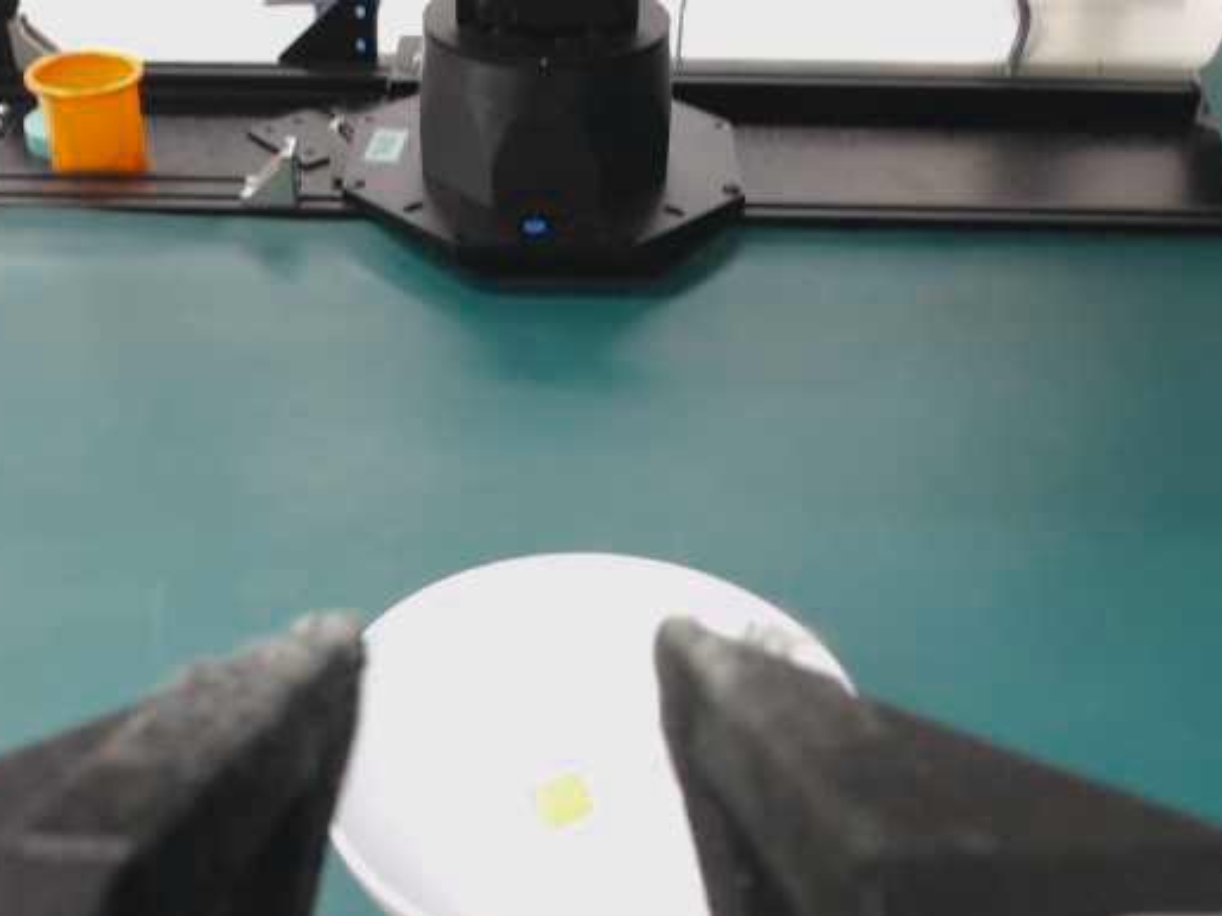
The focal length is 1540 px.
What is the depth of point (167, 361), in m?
0.69
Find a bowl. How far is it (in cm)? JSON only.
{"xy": [489, 713], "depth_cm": 47.6}
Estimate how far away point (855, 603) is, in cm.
56.5
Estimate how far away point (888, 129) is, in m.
0.92
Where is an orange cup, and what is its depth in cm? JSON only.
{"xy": [88, 107], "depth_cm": 82.4}
